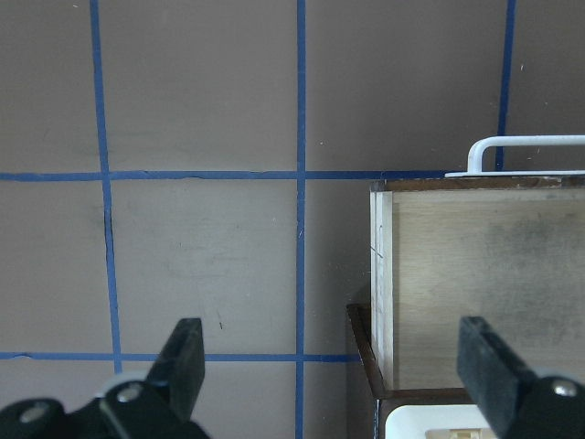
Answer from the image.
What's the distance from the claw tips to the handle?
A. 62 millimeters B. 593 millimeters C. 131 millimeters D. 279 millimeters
D. 279 millimeters

